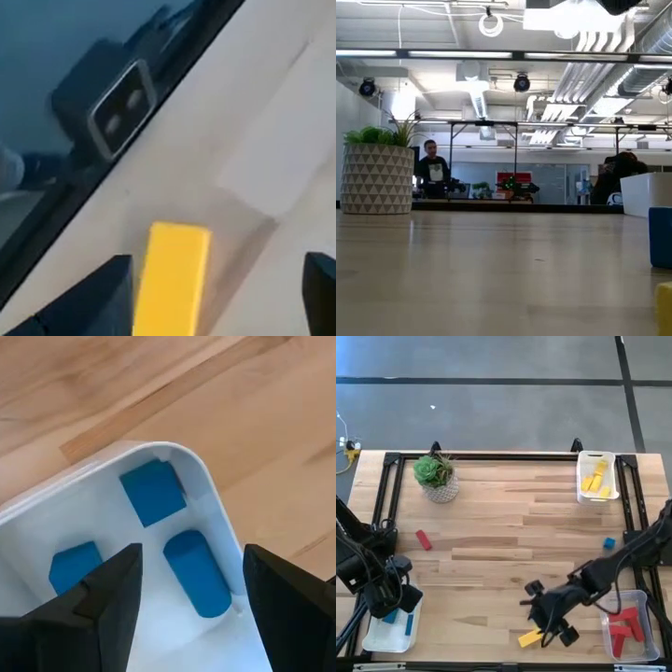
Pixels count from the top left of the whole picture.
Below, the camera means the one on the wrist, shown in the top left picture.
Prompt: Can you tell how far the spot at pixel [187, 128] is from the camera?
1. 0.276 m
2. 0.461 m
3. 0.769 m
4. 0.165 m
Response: 1.

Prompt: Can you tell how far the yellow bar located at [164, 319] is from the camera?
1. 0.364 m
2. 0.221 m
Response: 2.

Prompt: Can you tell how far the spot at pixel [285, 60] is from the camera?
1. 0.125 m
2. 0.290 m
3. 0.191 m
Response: 2.

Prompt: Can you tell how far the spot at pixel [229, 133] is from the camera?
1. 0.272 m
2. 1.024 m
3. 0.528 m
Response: 1.

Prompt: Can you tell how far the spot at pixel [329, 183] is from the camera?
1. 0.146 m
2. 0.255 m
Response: 2.

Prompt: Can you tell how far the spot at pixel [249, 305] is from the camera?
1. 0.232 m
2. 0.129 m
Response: 1.

